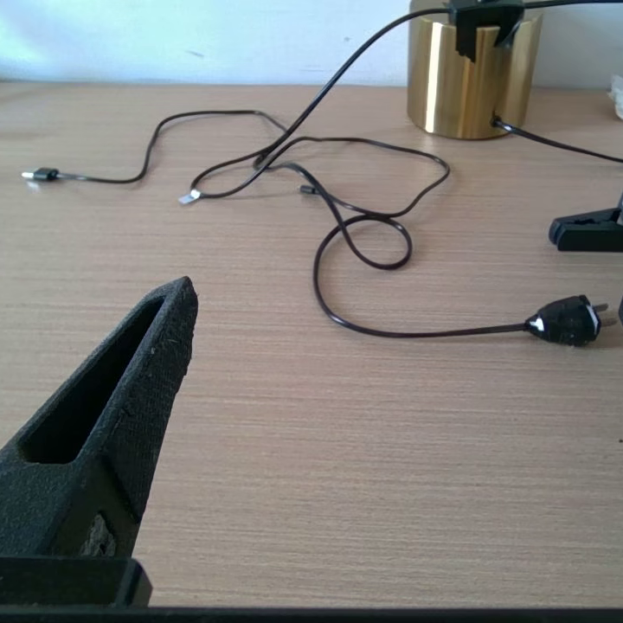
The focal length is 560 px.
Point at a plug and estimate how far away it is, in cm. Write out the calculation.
Position in the image: (568, 323)
Edge pixels: (563, 299), (575, 345)
Size in pixels = √((575 - 563)² + (345 - 299)²) = 48 px
Physical size ≈ 3.0 cm
Distance from the camera = focal length · physical size / size in pixels = 560 · 3.0 / 48 = 35.0 cm
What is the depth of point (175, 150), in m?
0.532
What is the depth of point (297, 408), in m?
0.329
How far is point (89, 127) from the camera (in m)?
0.564
